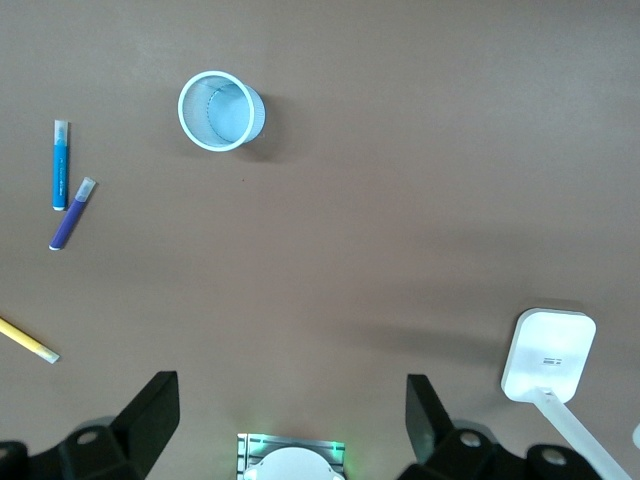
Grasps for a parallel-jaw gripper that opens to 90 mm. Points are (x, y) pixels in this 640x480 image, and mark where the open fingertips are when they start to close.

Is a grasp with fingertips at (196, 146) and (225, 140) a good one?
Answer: No

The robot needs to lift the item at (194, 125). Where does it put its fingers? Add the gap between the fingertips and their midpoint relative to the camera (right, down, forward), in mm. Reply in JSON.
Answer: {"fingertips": [[239, 72], [248, 148]], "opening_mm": 90, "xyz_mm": [-97, -161, 479]}

